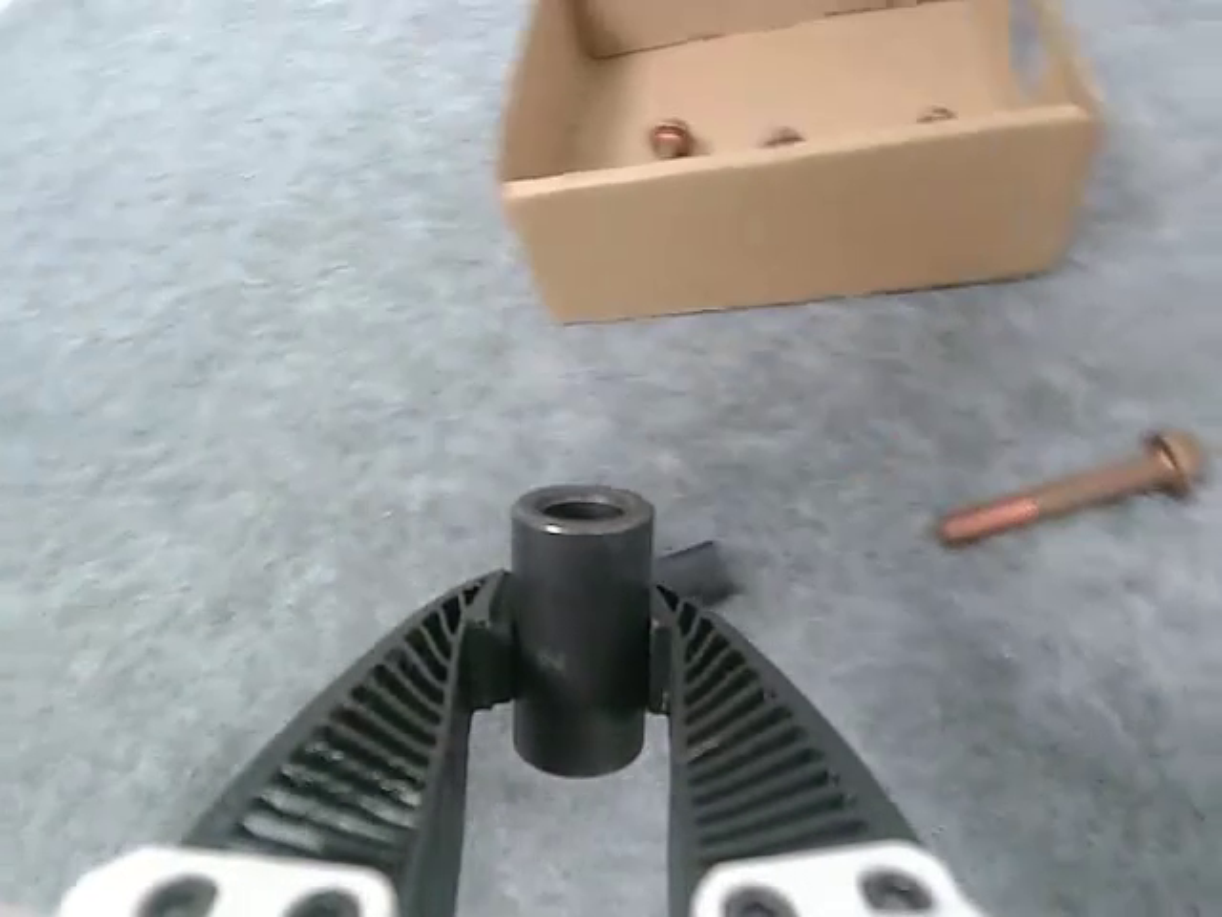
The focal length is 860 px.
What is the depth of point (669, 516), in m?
0.288
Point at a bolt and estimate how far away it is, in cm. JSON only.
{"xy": [1169, 467], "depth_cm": 25.0}
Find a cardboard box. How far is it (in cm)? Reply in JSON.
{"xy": [888, 199], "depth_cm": 28.5}
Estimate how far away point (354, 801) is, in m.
0.085
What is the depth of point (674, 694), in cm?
10.5
